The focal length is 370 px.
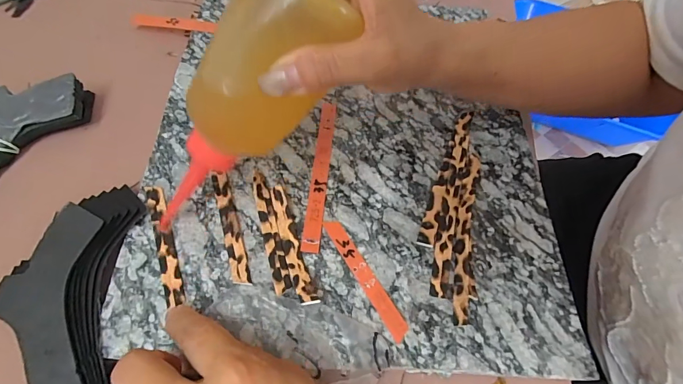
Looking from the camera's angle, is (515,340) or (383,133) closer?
(515,340)

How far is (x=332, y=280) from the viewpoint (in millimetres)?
241

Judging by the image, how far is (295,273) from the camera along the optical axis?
0.236m

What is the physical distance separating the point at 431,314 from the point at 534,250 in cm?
9.3

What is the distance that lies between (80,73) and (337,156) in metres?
0.258

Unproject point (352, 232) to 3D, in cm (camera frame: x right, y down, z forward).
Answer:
(0.7, 2.8, 25.9)

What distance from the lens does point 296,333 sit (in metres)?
0.223

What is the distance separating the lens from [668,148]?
0.741ft

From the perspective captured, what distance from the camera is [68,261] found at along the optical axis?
0.214m

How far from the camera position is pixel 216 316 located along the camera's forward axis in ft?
0.721

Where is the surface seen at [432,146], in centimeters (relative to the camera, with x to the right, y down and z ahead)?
(7.3, -3.7, 30.5)

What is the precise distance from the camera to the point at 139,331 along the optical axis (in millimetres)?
210

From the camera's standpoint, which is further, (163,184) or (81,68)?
(81,68)

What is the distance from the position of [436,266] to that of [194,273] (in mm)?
157

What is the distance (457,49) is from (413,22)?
38 millimetres

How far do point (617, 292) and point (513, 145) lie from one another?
0.416 feet

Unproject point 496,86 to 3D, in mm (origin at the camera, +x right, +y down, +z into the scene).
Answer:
(103, -71, 251)

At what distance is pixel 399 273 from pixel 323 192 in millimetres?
77

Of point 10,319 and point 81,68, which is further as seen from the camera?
point 81,68

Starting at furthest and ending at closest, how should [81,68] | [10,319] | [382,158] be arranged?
[81,68], [382,158], [10,319]

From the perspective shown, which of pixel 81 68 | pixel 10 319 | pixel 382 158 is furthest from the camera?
pixel 81 68

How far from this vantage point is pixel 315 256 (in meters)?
0.247

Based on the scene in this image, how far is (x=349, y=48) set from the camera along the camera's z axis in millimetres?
169
